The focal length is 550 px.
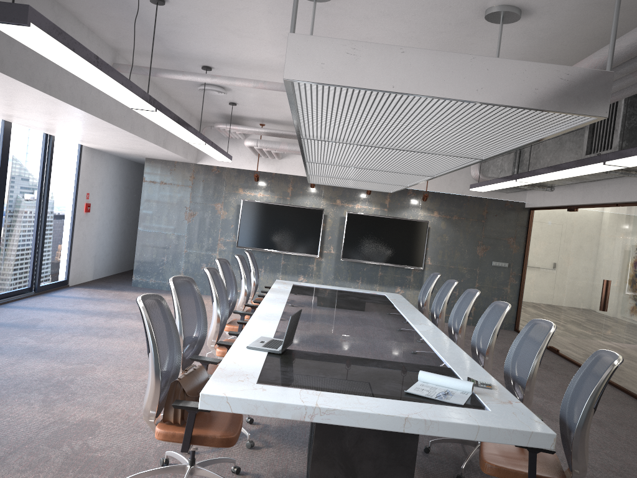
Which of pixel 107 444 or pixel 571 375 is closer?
pixel 107 444

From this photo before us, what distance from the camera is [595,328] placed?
7934 mm

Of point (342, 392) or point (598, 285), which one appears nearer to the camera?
point (342, 392)

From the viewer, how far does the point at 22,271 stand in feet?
28.0

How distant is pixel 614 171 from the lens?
6.13m

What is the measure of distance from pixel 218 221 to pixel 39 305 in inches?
146

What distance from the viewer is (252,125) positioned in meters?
10.4

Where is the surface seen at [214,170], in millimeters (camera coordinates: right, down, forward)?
(-2026, -1345, 10791)

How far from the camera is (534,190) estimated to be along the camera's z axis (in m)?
10.4

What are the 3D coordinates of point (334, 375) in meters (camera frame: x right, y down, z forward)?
(0.11, 0.88, 3.55)

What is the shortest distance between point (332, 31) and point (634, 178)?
15.6 ft

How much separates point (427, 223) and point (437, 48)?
19.9ft

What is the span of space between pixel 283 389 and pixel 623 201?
6.15m

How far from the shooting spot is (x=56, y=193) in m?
9.21

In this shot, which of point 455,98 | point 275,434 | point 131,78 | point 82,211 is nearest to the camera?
point 455,98

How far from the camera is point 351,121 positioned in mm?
3191

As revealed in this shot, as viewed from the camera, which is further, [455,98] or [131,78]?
[131,78]

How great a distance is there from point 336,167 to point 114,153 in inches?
246

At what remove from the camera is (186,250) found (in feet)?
35.6

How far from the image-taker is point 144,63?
6.62 m

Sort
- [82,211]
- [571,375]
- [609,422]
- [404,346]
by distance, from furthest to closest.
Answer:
[82,211] → [571,375] → [609,422] → [404,346]

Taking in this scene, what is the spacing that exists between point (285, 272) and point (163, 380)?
7692mm

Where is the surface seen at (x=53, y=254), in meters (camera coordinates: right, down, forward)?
(-4.49, 0.26, 9.33)
